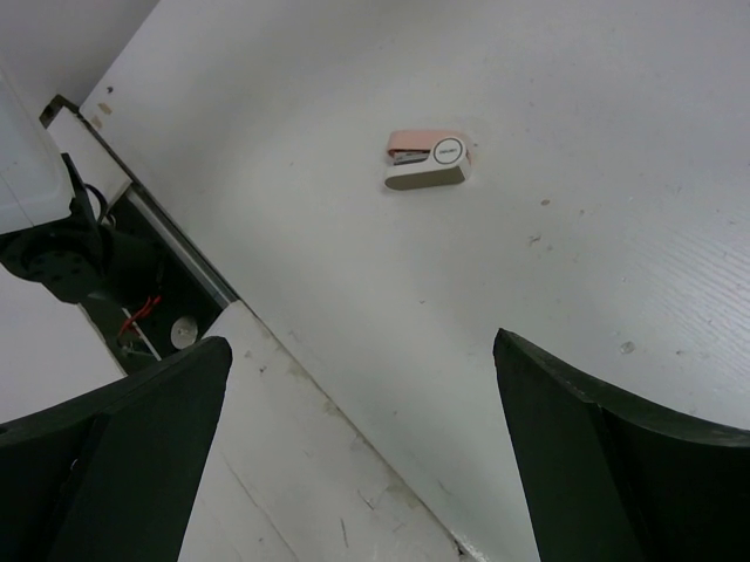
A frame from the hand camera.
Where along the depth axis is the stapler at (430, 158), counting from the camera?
33.0 centimetres
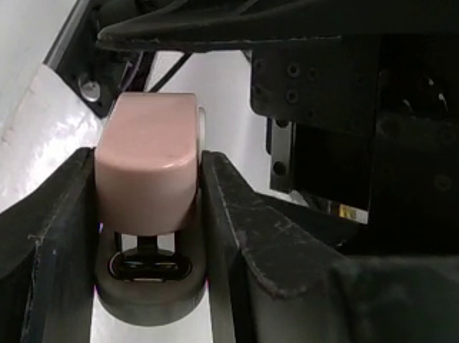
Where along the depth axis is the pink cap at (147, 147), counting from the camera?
12.5 centimetres
